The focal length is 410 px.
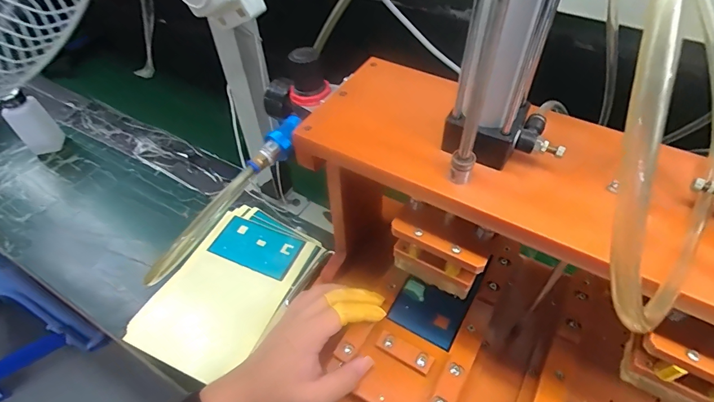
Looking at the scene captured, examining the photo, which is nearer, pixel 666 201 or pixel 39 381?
pixel 666 201

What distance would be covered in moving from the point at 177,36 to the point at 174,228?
1.717ft

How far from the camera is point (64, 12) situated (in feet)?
0.945

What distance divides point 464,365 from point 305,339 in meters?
0.153

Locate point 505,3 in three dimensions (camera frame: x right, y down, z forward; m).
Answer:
(0.068, -0.091, 0.190)

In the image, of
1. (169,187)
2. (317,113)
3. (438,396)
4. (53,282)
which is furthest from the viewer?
(169,187)

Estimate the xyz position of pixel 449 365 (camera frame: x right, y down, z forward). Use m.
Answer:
(0.087, 0.154, 0.389)

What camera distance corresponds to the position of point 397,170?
286 mm

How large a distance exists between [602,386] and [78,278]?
720 mm

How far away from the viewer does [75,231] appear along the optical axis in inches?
28.99

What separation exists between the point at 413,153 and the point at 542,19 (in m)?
0.114

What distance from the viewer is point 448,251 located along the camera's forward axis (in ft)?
0.990

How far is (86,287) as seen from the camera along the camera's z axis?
644mm

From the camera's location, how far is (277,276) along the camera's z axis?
1.918 feet

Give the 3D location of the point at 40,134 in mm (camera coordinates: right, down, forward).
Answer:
(-683, -143, 892)

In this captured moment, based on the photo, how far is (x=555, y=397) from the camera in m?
0.373

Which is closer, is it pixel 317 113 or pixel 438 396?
pixel 317 113

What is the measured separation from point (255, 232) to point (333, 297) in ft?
0.849

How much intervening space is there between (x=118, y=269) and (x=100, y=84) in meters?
0.655

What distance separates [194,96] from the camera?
4.088 feet

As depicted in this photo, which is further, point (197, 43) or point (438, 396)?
point (197, 43)

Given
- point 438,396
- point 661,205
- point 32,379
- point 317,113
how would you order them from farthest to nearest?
point 32,379 > point 438,396 > point 317,113 > point 661,205

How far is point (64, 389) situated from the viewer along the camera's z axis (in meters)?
1.395
